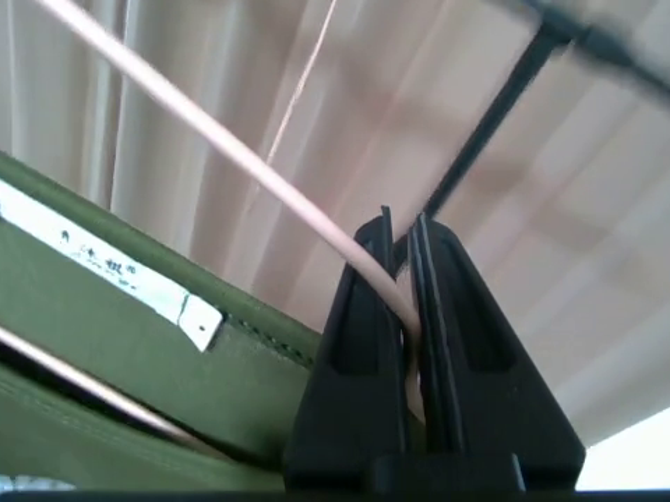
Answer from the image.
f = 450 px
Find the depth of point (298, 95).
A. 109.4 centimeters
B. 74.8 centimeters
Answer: B.
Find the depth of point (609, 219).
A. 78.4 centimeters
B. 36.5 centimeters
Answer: A.
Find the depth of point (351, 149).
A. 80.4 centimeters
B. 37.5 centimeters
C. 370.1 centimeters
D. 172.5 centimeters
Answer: A.
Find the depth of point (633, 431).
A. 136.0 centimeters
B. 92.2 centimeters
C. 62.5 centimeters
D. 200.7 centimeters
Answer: B.
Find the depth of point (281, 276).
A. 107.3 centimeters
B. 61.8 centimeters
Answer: A.
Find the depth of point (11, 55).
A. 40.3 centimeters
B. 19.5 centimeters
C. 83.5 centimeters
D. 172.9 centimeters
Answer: C.
